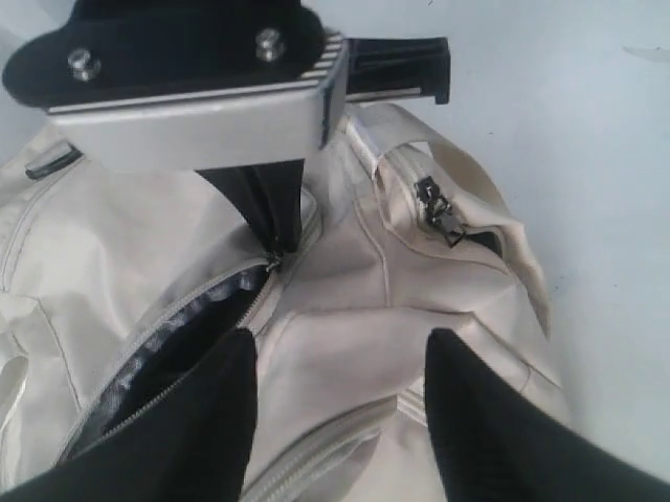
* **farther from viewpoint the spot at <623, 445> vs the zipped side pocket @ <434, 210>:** spot at <623, 445>
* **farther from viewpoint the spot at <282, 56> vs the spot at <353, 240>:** spot at <353, 240>
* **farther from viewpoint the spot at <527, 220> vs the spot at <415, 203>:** spot at <527, 220>
